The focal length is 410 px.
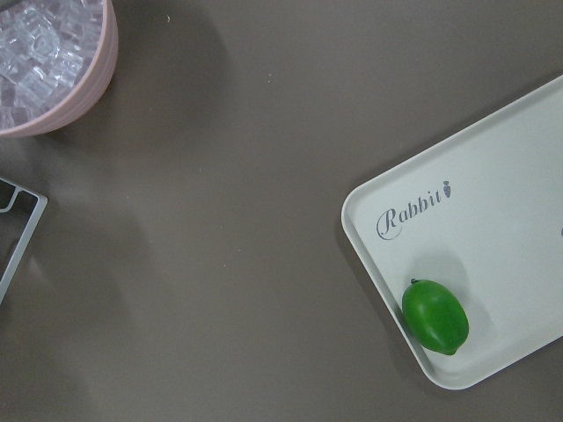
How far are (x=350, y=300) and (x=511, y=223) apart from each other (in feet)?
0.58

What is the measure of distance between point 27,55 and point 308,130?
0.27 metres

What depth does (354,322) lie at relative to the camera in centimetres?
40.8

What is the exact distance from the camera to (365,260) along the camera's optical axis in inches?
15.74

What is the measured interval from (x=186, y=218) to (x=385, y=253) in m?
0.20

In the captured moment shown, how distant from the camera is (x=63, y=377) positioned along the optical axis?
41.2 centimetres

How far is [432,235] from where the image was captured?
0.41 meters

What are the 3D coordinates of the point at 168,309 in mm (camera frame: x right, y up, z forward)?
(-114, -97, 413)

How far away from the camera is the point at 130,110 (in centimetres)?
42.3

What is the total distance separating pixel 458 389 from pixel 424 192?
19.8 cm

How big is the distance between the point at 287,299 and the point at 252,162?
0.470ft

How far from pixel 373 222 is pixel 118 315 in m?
0.27

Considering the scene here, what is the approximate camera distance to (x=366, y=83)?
1.374ft

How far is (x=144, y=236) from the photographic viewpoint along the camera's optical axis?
41.7 cm

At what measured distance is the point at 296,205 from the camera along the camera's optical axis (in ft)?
1.36

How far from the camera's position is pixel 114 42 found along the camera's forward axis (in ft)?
1.21

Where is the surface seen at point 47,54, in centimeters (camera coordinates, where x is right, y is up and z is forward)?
(-21.0, 14.2, 36.5)

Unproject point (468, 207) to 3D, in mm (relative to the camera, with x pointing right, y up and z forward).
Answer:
(186, 6, 409)
